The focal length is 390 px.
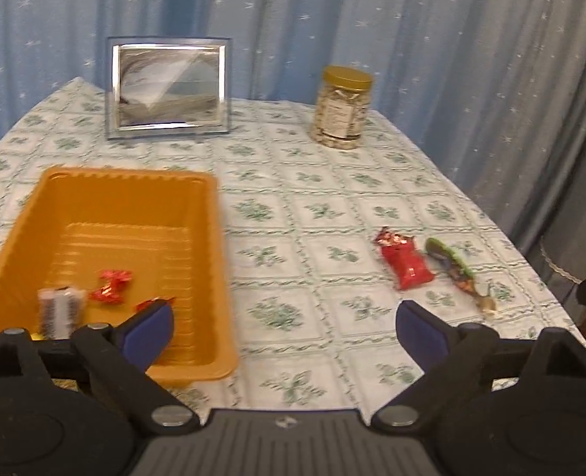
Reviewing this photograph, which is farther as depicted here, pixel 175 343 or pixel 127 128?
pixel 127 128

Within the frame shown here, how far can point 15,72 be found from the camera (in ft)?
2.289

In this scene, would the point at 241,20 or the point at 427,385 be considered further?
the point at 241,20

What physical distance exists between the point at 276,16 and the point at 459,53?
558 millimetres

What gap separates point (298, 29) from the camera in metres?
0.849

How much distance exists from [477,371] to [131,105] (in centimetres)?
62.9

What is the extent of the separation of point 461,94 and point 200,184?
89.6 cm

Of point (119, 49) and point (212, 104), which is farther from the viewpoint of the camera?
point (212, 104)

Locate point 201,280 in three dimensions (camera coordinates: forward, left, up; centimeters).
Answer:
(35.8, 8.6, -4.1)

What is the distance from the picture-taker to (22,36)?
2.120ft

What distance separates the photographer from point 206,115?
63.4cm

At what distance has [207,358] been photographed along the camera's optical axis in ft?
0.932

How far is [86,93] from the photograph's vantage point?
0.712m

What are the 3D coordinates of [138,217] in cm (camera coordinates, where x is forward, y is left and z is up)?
(43.9, 18.6, 2.3)

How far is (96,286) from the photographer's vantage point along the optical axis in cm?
36.1

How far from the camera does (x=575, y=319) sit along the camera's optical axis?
4.207 feet

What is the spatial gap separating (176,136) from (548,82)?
125.0cm

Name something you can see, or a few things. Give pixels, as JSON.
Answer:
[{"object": "orange tray", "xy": [202, 257]}]
